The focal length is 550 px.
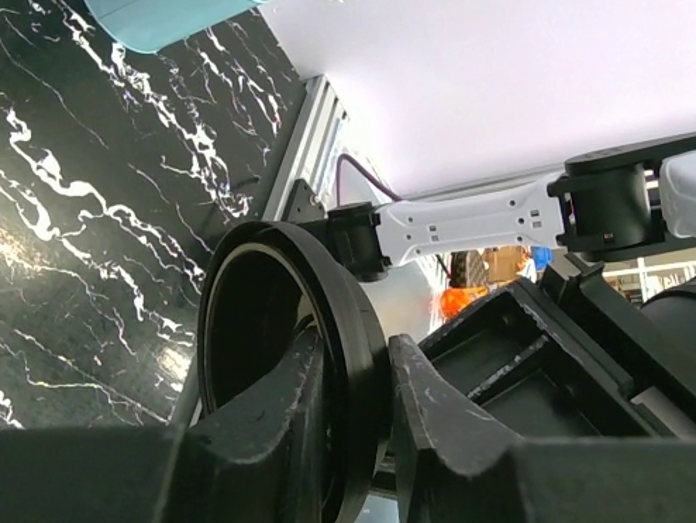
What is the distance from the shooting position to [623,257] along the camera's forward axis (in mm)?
457

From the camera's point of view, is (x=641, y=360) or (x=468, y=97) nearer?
(x=641, y=360)

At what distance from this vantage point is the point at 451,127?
35.89 inches

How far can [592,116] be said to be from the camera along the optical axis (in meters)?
0.859

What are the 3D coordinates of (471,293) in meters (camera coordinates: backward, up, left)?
(-1.167, -0.069, -0.264)

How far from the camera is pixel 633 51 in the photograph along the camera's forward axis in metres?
0.760

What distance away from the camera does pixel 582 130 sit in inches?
34.72

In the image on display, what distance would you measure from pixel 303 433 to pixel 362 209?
532 mm

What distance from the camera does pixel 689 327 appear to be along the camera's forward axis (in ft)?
0.564

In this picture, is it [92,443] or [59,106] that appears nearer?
[92,443]

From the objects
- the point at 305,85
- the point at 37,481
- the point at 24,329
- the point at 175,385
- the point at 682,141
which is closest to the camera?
the point at 37,481

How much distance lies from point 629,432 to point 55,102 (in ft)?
1.498

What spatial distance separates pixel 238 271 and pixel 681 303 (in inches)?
5.88

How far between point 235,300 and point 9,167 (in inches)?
12.29

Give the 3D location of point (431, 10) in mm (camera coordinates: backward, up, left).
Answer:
(-752, 345, -115)

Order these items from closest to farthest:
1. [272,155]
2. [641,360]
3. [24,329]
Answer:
[641,360] → [24,329] → [272,155]

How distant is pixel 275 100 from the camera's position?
0.727 meters

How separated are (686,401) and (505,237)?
38.3 centimetres

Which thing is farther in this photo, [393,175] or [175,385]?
[393,175]

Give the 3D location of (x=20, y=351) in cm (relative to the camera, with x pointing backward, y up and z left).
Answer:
(-38.4, -6.2, 22.6)

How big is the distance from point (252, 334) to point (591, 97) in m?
0.813

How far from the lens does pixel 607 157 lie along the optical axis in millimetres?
444

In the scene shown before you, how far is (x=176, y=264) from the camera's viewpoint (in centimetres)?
52.6
